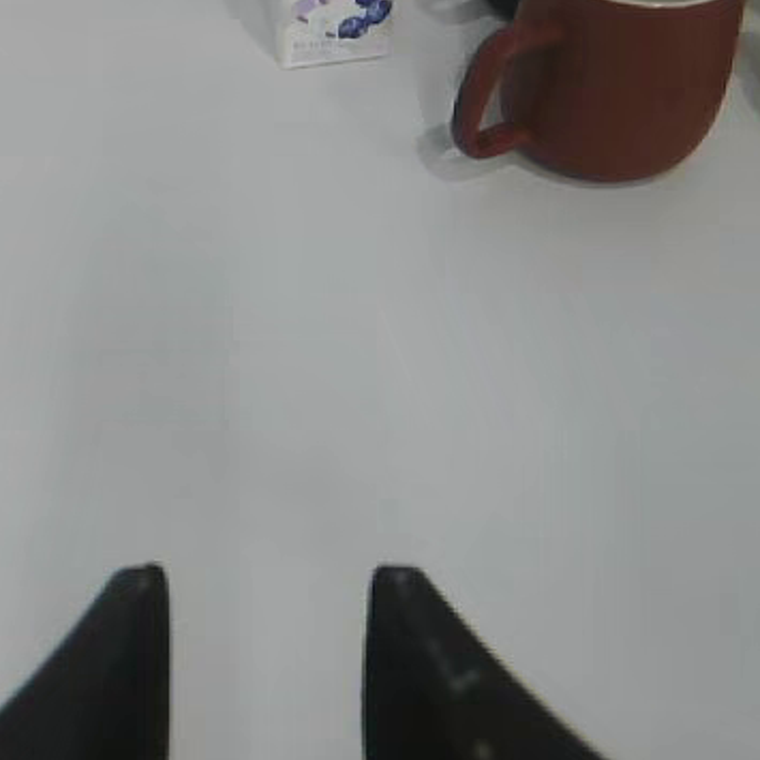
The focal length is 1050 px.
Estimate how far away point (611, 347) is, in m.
0.38
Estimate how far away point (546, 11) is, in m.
0.41
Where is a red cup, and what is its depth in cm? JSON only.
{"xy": [613, 65], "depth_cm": 40.2}
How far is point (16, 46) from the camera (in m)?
0.53
